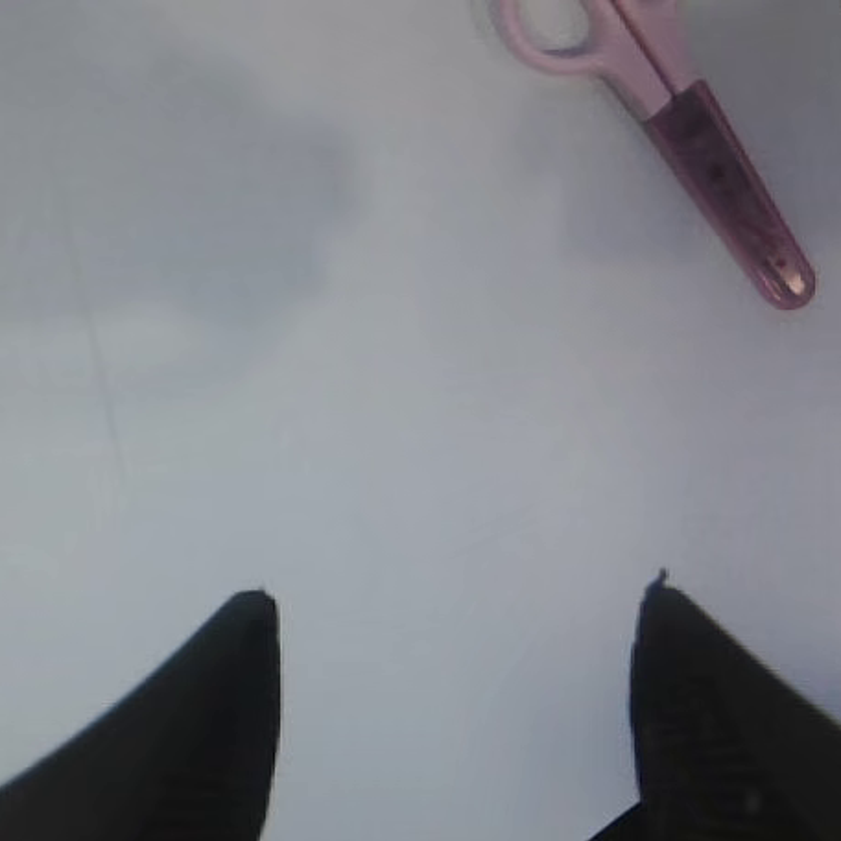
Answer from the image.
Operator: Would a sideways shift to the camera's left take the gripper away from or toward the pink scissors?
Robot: Away from
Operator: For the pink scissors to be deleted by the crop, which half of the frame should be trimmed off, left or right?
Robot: Right
